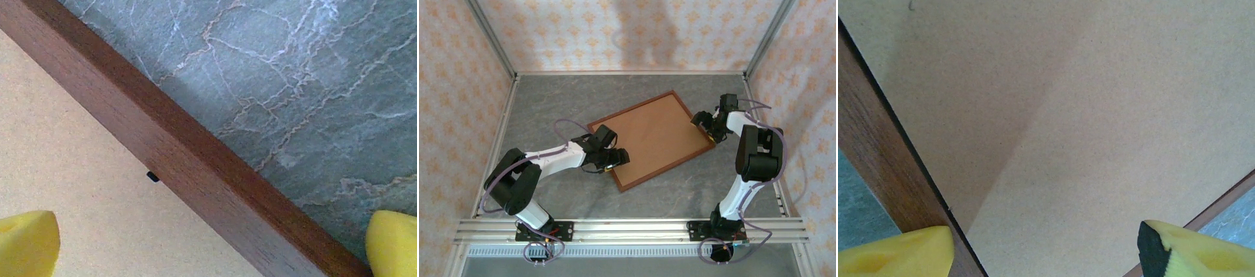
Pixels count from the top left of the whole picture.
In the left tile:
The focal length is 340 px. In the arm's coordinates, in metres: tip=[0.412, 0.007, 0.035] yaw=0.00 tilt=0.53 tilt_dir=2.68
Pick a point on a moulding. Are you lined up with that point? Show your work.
Moulding: pixel (148, 131)
Going straight down, the gripper lands at: (222, 218)
Offset right in the image ≈ -0.023 m
Offset up in the image ≈ 0.024 m
Image right, in the arm's axes = (cos(yaw), sin(yaw)) = (cos(0.00), sin(0.00)) = (1.000, 0.000)
Image up, in the arm's axes = (-sin(yaw), cos(yaw)) = (0.000, 1.000)
Move = offset right · image right + offset up · image up = -0.023 · (1.000, 0.000) + 0.024 · (0.000, 1.000) = (-0.023, 0.024) m
Goal = tip + move = (0.412, 0.007) + (-0.023, 0.024) = (0.389, 0.031) m
Distance to move = √((-0.023)² + 0.024²) = 0.033 m
Lined up (within 0.02 m)? 0.033 ≥ 0.02, so no
